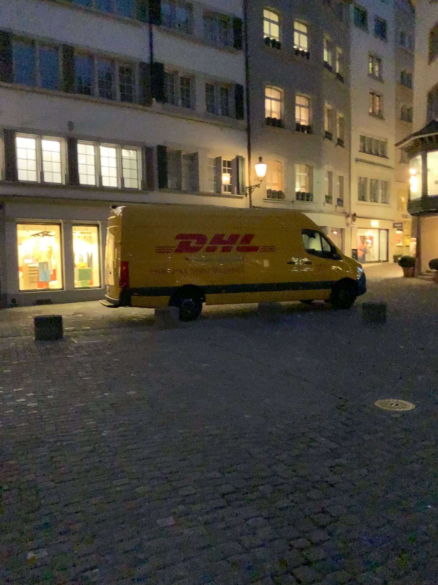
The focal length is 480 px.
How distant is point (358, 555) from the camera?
2.14m

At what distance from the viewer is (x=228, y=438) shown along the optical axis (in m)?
3.51

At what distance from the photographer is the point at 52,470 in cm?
308

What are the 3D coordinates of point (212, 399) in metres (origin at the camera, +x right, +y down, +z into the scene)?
(-0.05, 1.06, 4.50)

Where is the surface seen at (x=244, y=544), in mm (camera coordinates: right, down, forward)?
(121, 1196, 2246)

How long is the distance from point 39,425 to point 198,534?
6.93ft

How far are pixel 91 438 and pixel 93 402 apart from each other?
0.92 meters

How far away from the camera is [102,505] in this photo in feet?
8.60

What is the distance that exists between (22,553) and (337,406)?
273 cm

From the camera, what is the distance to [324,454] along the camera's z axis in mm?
3178

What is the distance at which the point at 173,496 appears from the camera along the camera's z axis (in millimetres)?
2691

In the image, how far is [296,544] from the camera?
2.23 m

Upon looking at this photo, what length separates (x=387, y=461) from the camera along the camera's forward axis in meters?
3.04

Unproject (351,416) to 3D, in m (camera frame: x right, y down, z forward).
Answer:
(1.08, 1.05, 3.90)

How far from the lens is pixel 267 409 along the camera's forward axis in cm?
418
